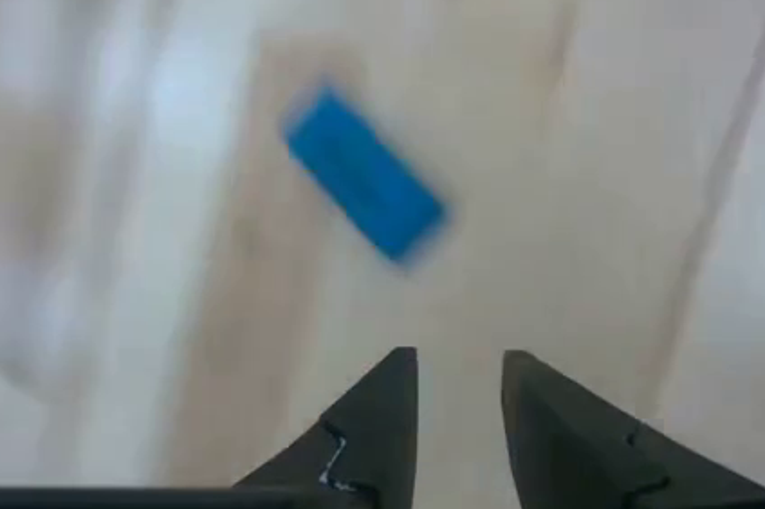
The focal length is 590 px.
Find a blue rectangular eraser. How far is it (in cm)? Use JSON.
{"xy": [394, 210], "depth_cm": 15.2}
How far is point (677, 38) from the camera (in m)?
0.13
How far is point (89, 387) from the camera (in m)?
0.20
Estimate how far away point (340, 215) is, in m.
0.16
